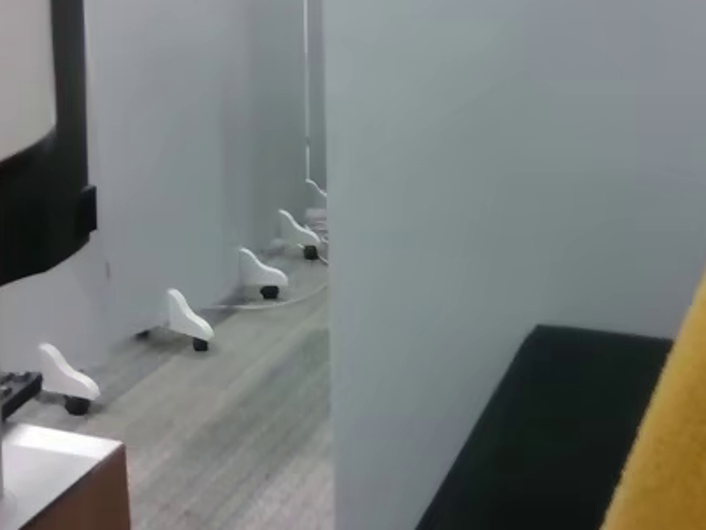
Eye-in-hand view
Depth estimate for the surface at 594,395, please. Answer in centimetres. 67.0 centimetres
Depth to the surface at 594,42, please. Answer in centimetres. 70.7 centimetres
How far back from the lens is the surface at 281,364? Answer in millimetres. 2352 millimetres
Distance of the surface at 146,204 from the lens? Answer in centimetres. 231.3 centimetres
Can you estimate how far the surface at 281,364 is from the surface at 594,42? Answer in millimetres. 1715 millimetres
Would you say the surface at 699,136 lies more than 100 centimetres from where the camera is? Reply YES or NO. NO
